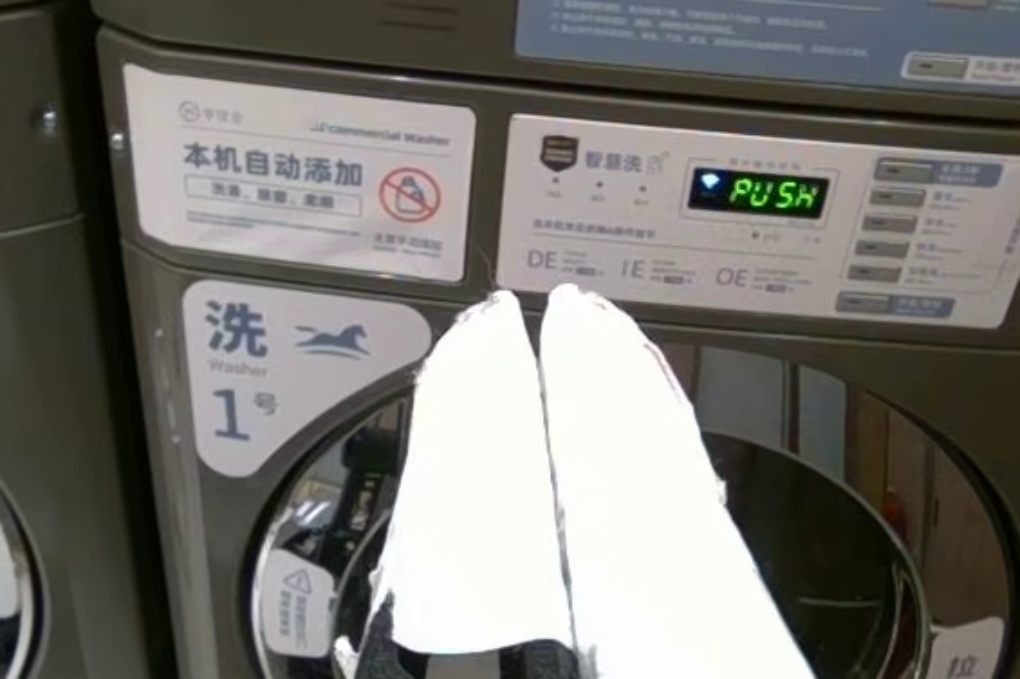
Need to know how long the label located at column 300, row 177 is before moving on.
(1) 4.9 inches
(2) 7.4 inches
(2)

